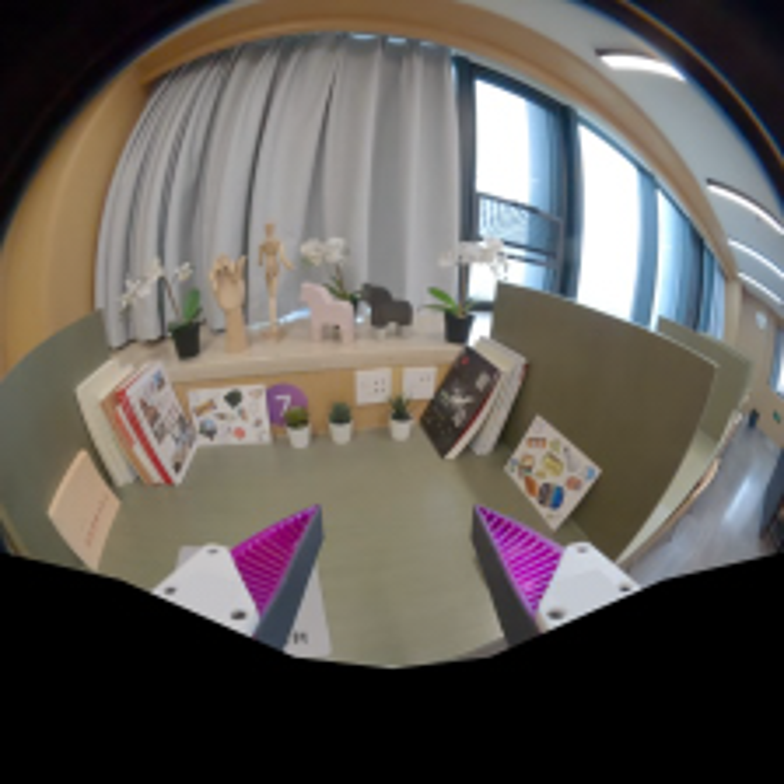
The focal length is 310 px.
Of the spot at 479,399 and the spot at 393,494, the spot at 479,399 is higher.
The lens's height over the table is 17.2 inches.
